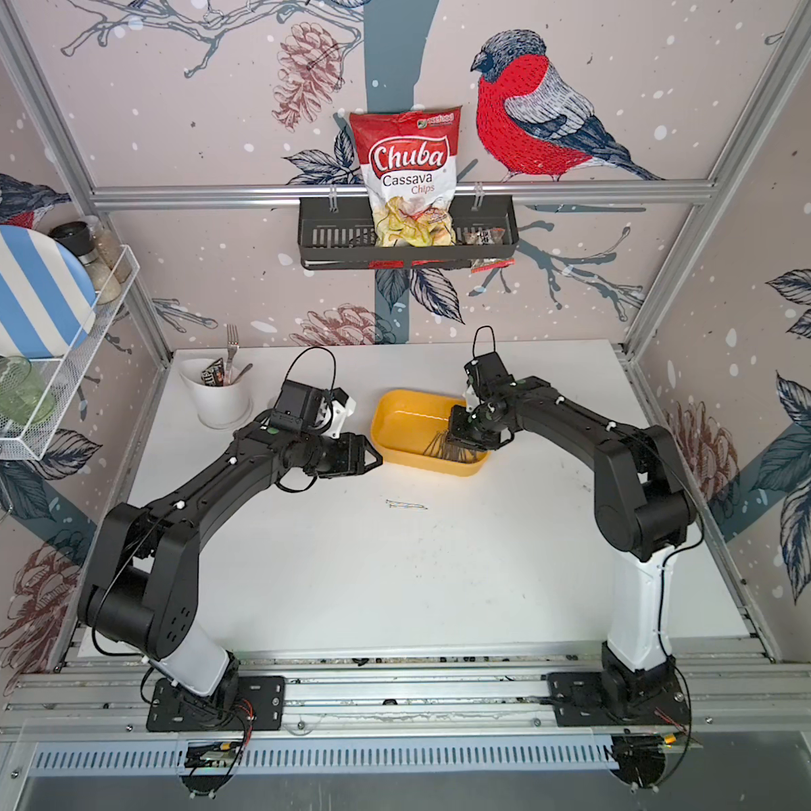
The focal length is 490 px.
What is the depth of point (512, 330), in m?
1.239
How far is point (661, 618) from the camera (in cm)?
60.7
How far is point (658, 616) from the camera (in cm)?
60.7
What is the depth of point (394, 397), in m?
1.074
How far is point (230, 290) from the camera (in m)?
1.154
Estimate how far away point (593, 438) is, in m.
0.590
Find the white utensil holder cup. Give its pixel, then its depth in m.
(219, 405), 1.019 m
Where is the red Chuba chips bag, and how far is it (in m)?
(413, 195), 0.852 m
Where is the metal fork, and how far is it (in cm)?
(230, 332), 107.3 cm
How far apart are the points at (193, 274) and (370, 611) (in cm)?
80.8
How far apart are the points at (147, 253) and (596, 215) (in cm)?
96.8
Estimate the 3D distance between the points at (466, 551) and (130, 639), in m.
0.606
